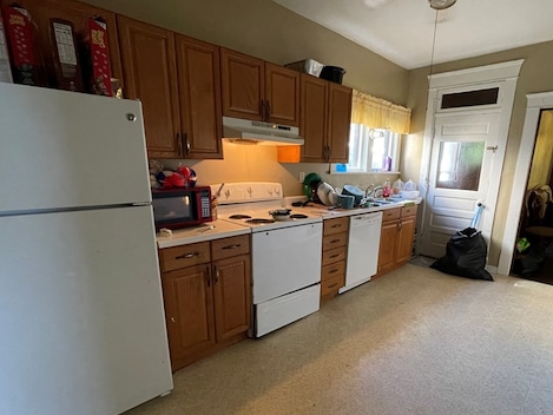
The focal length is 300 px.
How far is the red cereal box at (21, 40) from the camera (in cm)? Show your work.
Edges: (15, 4), (29, 85)
True size ≈ 34.0 cm
Size in pixels = √((29 − 15)² + (85 − 4)²) = 82 px
Distance from the camera = focal length × true size / size in pixels = 300 × 34.0 / 82 = 124.4 cm
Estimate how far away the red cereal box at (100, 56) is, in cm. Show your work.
Edges: (95, 17), (103, 95)
True size ≈ 36.0 cm
Size in pixels = √((103 − 95)² + (95 − 17)²) = 78 px
Distance from the camera = focal length × true size / size in pixels = 300 × 36.0 / 78 = 138.5 cm
